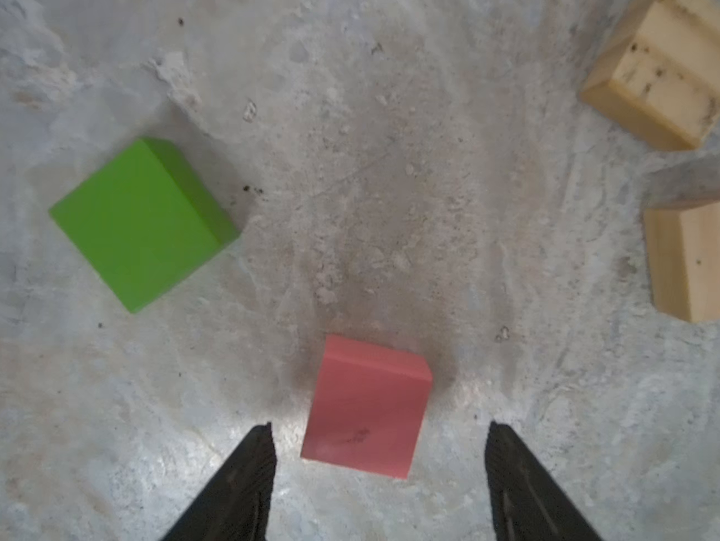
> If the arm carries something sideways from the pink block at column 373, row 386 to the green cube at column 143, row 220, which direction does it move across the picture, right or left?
Left
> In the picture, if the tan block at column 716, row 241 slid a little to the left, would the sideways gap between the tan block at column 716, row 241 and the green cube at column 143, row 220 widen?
No
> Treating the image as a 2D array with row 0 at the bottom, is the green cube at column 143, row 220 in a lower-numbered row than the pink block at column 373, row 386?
No
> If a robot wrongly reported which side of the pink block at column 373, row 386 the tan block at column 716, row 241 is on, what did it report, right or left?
Left
